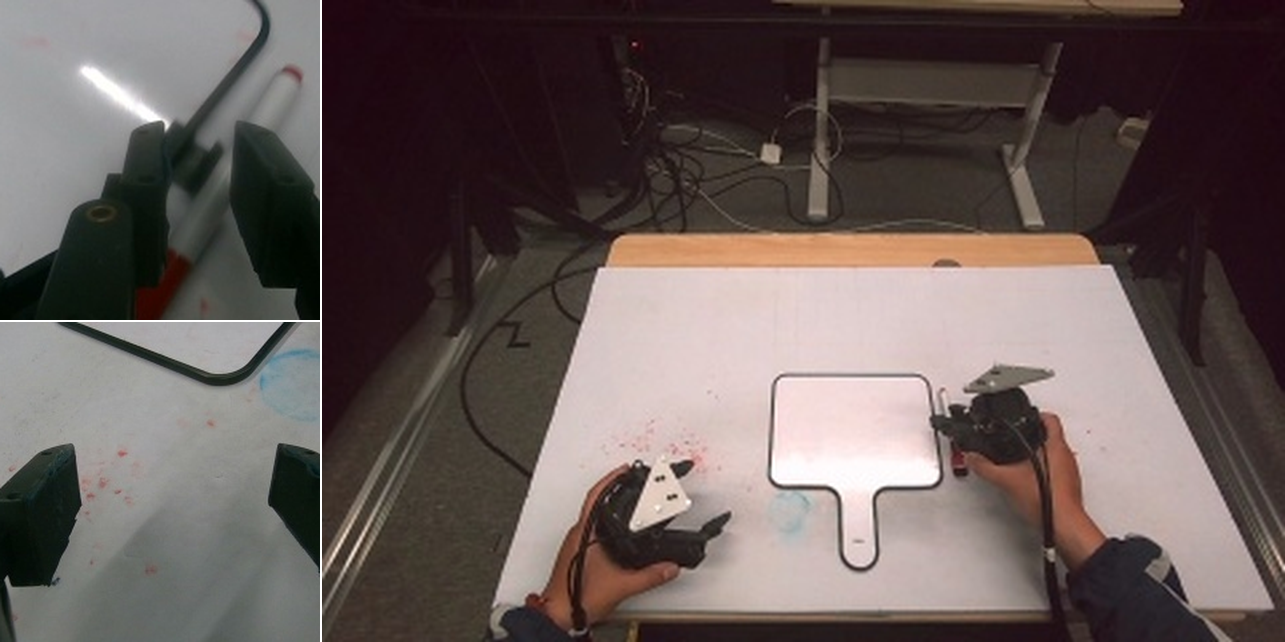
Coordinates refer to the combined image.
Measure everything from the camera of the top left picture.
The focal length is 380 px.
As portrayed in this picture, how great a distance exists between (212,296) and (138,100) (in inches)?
2.63

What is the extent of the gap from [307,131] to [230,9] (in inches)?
2.26

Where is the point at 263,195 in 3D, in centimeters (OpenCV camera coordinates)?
(2.1, 0.7, 7.8)

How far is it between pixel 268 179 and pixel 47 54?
9.8cm

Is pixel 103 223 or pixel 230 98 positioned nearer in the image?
pixel 103 223

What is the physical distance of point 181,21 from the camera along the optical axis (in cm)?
14.4

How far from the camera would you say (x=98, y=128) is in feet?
0.41

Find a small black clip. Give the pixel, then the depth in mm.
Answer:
[196, 163], 122 mm

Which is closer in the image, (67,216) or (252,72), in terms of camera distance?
(67,216)

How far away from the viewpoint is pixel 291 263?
7.6 cm

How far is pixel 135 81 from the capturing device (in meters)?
0.13

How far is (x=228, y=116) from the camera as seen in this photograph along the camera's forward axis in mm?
132

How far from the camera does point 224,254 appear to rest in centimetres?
11.4

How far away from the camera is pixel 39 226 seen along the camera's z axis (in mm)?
114

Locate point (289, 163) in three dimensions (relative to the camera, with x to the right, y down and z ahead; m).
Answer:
(0.027, 0.001, 0.079)

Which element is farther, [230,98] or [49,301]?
[230,98]

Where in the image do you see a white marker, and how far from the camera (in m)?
(263, 112), 0.132 m

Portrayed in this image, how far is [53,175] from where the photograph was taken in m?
0.12

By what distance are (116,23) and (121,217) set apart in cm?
9.7
